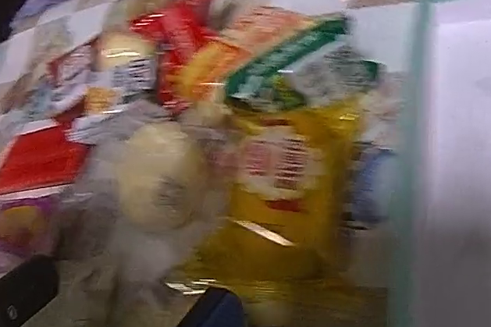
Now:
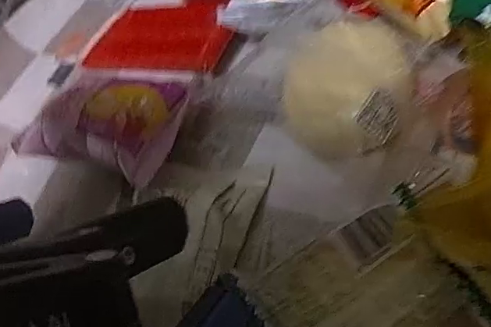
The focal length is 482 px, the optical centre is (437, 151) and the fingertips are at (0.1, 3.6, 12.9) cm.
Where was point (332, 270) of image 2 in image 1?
[145, 318]
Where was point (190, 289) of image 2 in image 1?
out of view
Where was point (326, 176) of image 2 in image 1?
[159, 249]
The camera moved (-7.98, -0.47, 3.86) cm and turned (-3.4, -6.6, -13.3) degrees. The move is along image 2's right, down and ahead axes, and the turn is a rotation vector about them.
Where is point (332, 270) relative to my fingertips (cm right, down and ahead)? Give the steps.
Same point in image 1: (145, 318)
Lens distortion: too large to triangulate
Depth ≈ 14.1 cm
Right of the camera ≈ -3.2 cm
Down from the camera ≈ 3.6 cm
Offset = (right, down, depth) − fingertips = (-3.2, 3.6, 14.1) − (0.1, 3.6, 12.9) = (-3.3, 0.0, 1.2) cm
Between the fingers? maybe
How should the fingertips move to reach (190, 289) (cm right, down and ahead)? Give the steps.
Same point in image 1: out of view, so can't triangulate
Depth ≈ 14.6 cm
Right of the camera ≈ -8.5 cm
Down from the camera ≈ 4.8 cm
Offset = (right, down, depth) − fingertips = (-8.5, 4.8, 14.6) − (0.1, 3.6, 12.9) = (-8.6, 1.2, 1.7) cm
Between the fingers? no
